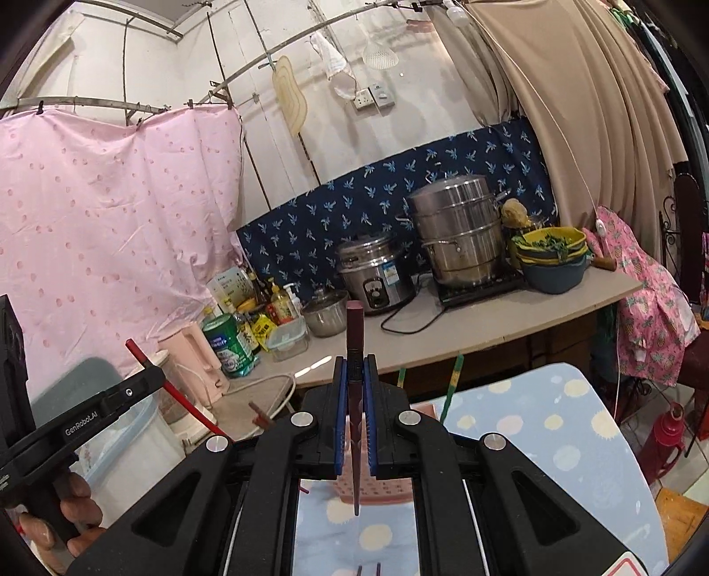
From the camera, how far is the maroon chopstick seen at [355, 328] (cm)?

Close to 11.3 centimeters.

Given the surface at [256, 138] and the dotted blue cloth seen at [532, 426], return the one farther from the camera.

Looks like the surface at [256, 138].

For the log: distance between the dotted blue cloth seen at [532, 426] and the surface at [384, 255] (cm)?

The distance is about 69.2 centimeters.

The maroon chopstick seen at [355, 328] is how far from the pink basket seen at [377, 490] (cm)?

Around 34.7 centimeters.

